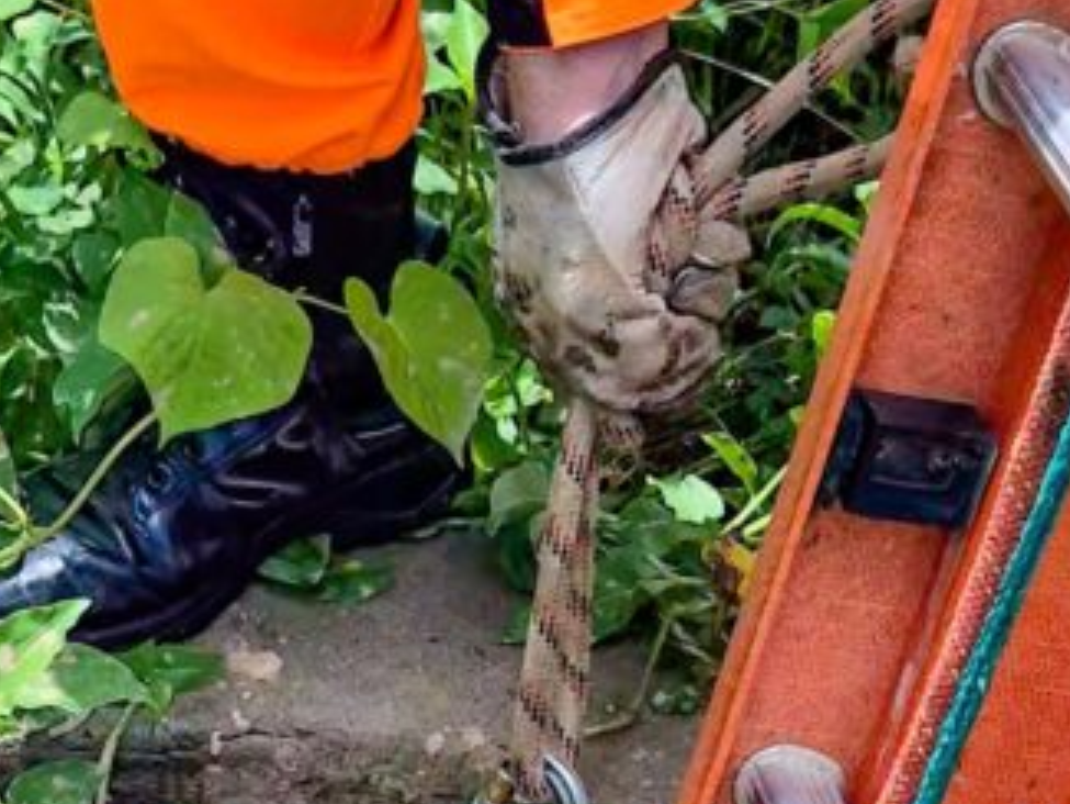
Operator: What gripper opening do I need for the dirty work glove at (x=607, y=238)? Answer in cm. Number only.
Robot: 11.9
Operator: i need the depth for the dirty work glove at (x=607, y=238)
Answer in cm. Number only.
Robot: 183.1
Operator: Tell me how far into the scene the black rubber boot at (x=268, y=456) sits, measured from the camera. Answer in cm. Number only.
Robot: 209.6
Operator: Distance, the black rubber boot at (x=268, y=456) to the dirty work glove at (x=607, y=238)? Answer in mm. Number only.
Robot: 328
